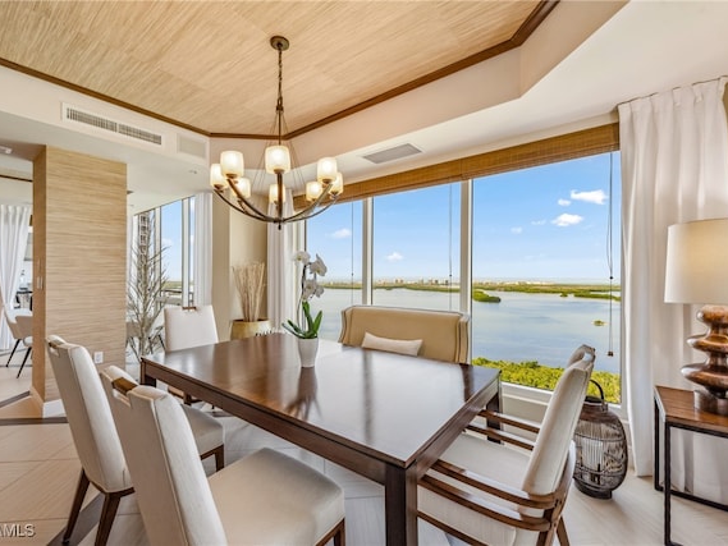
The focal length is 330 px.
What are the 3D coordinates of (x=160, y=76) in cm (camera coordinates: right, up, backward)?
(-152, 147, -242)

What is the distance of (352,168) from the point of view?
349 cm

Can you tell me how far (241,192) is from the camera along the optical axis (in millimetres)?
2074

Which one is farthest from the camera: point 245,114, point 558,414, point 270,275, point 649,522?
point 270,275

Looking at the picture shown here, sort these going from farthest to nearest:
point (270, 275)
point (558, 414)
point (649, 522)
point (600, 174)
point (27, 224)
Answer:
point (27, 224), point (270, 275), point (600, 174), point (649, 522), point (558, 414)

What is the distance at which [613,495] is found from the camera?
1.95 m

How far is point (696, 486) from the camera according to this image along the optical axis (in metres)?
1.90

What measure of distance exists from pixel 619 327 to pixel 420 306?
1.60m

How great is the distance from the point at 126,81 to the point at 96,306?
2.07 m

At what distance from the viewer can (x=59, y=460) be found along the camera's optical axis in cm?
217

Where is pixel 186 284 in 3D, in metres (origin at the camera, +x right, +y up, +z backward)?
(-2.80, -0.18, -5.10)

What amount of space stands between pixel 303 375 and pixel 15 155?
12.0ft

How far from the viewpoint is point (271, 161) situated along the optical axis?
196 centimetres

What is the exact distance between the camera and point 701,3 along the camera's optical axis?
4.59 feet

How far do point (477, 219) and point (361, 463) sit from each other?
2.52 meters

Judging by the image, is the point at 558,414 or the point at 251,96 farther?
the point at 251,96

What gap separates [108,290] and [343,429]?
3293 mm

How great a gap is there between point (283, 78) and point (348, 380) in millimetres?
2251

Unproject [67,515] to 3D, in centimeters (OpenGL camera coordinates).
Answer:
(-155, -127, -168)

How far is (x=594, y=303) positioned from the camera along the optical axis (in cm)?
253

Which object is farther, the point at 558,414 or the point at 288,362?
the point at 288,362

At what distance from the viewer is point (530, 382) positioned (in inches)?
111
